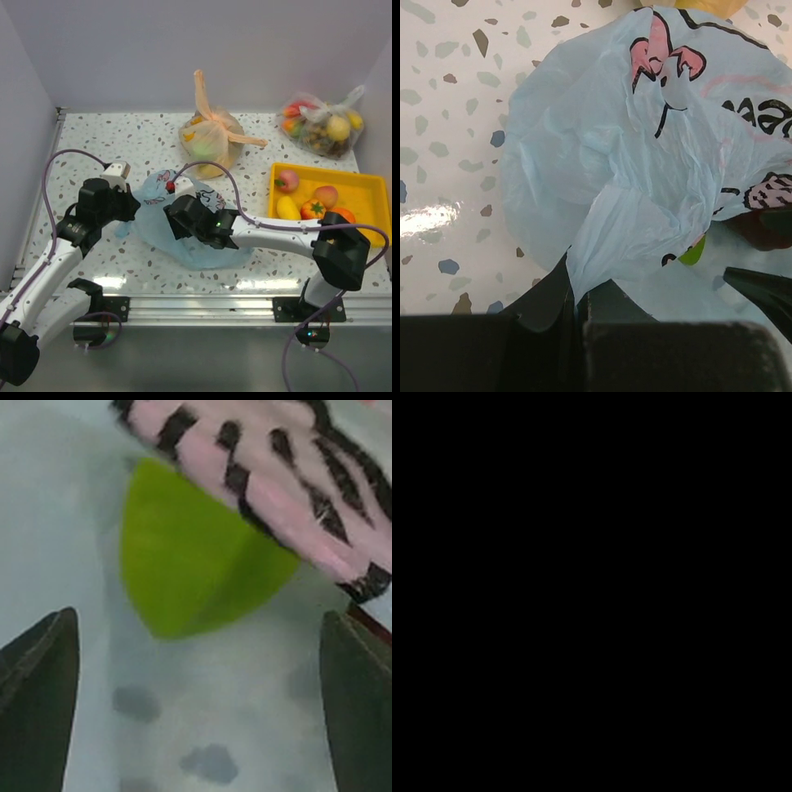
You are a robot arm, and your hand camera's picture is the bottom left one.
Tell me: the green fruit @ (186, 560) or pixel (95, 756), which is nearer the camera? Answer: the green fruit @ (186, 560)
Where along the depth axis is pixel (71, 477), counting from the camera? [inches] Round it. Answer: 9 in
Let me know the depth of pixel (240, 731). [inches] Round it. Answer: 10 in
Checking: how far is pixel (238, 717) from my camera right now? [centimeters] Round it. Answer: 24 cm
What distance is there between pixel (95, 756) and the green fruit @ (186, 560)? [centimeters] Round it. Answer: 8 cm
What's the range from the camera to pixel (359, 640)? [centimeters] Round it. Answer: 12 cm
